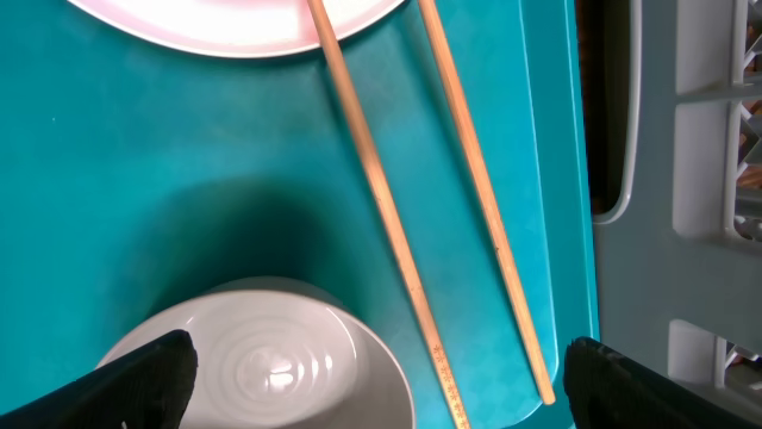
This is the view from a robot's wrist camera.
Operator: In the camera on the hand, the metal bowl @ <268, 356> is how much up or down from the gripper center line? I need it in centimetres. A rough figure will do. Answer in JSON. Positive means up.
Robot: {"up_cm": -6}
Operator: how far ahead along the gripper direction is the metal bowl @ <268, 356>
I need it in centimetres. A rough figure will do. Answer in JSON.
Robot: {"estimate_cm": 6}
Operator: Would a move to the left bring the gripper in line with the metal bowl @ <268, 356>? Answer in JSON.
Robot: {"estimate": true}
